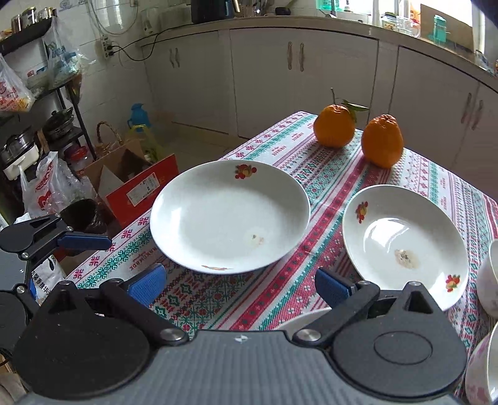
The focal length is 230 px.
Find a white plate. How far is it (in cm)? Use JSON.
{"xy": [225, 217], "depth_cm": 28.8}
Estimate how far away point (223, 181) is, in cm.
32.5
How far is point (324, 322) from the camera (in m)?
0.06
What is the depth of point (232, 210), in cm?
29.6
